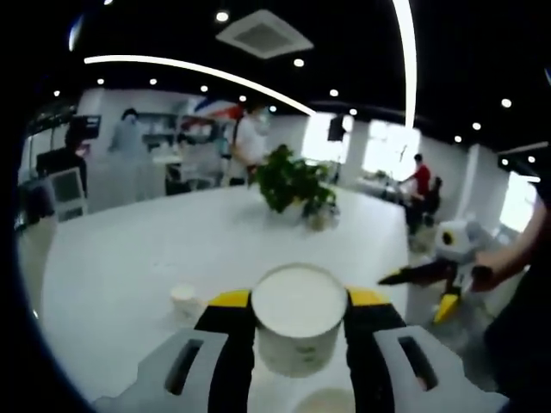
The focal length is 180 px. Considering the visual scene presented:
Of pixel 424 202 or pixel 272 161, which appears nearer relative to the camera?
pixel 272 161

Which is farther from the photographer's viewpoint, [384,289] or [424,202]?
[424,202]

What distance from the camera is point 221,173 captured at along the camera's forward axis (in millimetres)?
2312

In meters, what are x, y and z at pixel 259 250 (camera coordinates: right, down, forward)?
(-0.113, 0.126, 0.576)

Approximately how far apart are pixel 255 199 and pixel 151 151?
4.229m

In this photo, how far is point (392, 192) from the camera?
2.724 m

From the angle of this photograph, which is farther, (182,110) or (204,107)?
(204,107)

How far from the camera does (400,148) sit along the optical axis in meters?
4.197

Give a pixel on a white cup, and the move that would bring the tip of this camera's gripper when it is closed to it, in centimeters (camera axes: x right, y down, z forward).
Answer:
(299, 318), offset (0.5, 0.4, -4.2)

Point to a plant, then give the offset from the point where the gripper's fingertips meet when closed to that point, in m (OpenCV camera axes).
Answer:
(292,183), offset (-0.006, -0.156, 0.565)

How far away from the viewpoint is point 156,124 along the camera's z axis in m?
3.177

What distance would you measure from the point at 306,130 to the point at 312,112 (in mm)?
641

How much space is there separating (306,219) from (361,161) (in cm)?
454.2

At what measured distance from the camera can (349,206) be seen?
1288 millimetres

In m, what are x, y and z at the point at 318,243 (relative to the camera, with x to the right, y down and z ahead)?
(0.093, 0.121, 0.697)

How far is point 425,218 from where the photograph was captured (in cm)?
232.2

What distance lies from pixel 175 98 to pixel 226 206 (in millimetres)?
4712

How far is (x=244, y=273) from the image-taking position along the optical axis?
1.499ft

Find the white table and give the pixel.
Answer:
[129, 249]

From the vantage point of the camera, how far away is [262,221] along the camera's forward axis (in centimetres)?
79.9
